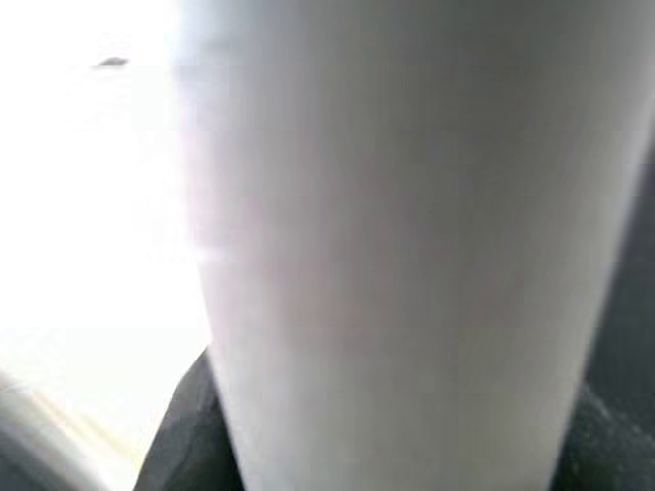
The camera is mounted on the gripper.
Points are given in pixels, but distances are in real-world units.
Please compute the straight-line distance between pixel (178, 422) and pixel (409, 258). 4.2 cm
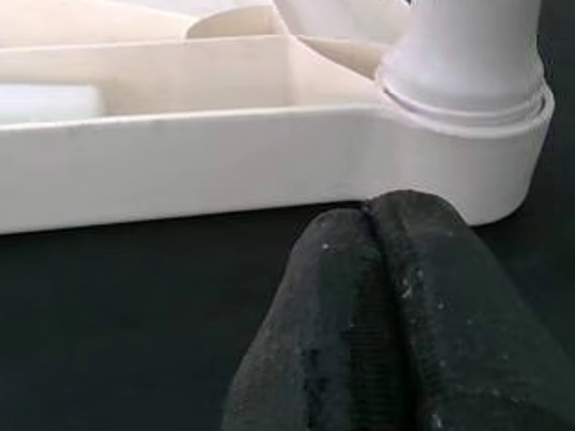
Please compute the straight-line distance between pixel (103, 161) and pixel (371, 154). 8.0 cm
